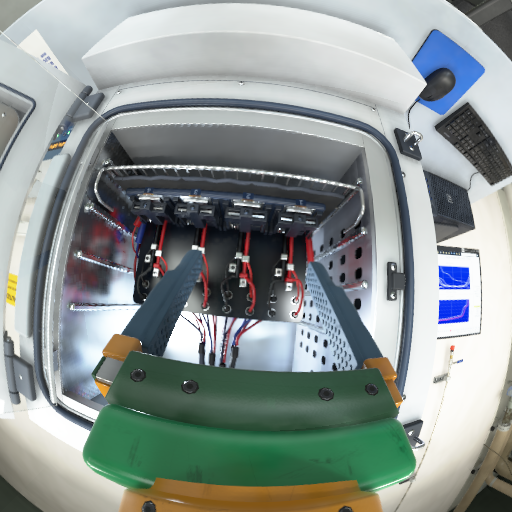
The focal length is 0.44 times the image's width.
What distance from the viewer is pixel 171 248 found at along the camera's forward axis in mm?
297

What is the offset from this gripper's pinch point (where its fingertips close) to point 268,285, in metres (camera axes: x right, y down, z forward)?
(0.017, 0.032, 0.127)

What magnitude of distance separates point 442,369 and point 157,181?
64.79 inches

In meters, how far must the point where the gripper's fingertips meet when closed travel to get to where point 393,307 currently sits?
0.133

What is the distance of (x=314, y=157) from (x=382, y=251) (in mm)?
138

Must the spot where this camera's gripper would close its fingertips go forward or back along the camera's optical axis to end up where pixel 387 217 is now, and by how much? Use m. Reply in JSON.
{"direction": "forward", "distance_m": 0.024}

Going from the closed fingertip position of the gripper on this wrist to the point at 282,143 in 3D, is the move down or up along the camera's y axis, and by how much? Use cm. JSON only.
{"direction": "up", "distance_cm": 13.3}

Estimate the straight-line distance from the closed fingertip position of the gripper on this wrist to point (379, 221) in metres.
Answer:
0.128

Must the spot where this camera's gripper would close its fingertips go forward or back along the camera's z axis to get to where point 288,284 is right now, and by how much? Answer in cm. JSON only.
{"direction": "forward", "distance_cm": 11.4}

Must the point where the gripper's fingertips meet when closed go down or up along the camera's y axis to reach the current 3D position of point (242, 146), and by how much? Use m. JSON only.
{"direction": "up", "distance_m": 0.135}

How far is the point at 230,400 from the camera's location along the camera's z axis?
4.8 centimetres

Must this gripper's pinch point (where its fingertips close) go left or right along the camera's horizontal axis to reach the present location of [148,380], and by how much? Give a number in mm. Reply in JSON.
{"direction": "left", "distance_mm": 28}

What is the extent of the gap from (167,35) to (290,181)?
265 mm

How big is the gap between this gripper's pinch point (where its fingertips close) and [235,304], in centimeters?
13.5

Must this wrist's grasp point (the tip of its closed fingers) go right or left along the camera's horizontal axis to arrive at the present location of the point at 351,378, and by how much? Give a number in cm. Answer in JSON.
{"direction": "right", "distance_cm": 3.0}

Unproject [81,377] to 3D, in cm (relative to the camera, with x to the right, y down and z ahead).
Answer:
(-20.3, 14.1, 17.5)

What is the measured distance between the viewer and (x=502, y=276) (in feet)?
3.538

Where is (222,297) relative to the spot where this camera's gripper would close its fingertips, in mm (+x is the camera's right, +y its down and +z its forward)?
(-44, 47, 120)

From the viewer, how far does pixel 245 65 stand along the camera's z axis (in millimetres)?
208

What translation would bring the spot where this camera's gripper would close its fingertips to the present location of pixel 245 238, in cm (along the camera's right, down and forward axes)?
(-1.4, -3.1, 13.8)
